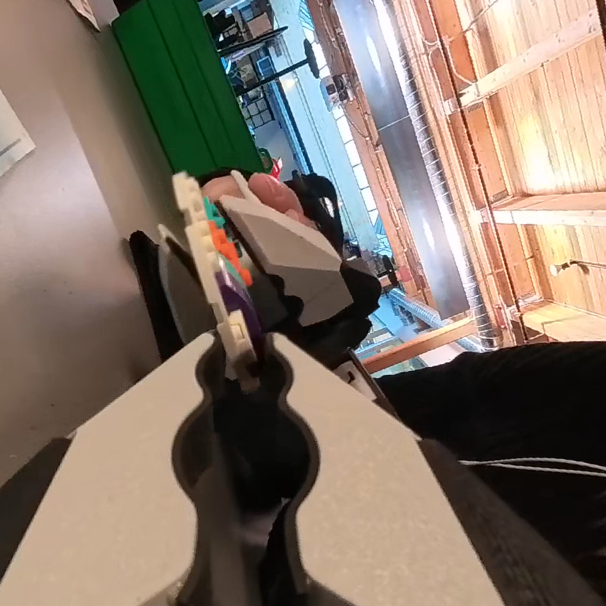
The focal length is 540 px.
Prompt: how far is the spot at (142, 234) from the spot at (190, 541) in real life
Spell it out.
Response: Thirty-two centimetres.

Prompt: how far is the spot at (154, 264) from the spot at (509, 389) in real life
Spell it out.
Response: Twenty-five centimetres.

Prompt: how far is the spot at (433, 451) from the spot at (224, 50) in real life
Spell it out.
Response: Five hundred sixty-five centimetres.

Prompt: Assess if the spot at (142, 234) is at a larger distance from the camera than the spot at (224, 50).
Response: No.

